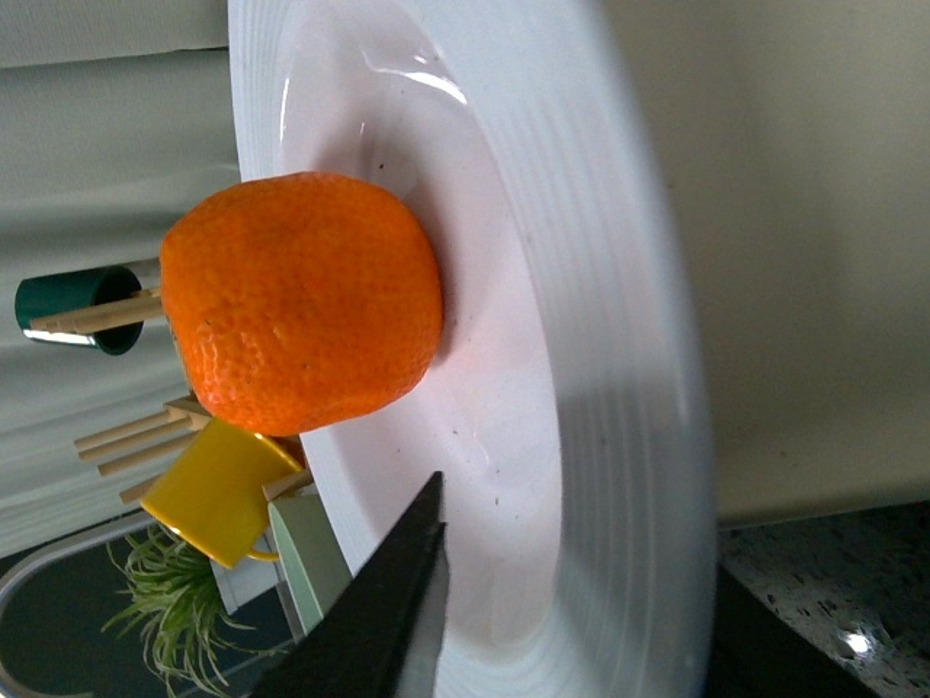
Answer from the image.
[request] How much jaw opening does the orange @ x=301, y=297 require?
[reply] 3 inches
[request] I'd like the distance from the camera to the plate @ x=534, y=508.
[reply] 6 inches
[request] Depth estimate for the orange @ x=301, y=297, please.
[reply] 5 inches
